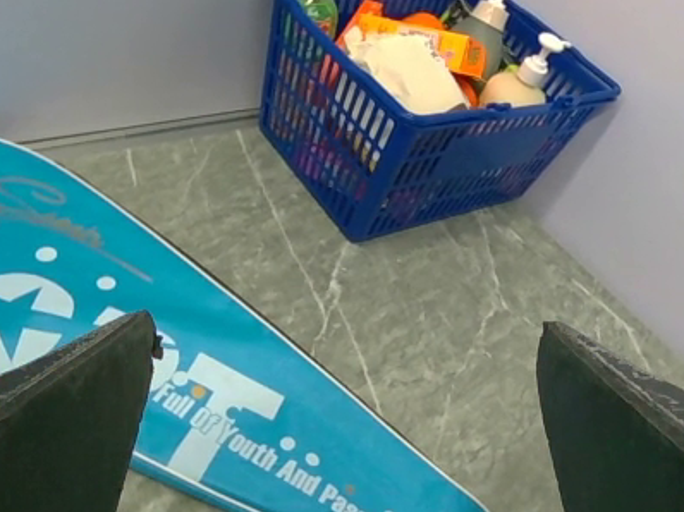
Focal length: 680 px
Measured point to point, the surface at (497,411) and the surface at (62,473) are 24.7 inches apart.
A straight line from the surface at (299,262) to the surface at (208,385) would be 8.3 inches long.
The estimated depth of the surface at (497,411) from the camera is 27.0 inches.
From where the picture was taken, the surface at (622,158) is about 34.9 inches away.
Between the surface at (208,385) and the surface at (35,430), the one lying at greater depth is the surface at (208,385).
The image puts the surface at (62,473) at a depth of 4.2 inches.
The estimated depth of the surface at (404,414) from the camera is 25.5 inches.
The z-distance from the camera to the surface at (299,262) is 29.4 inches.
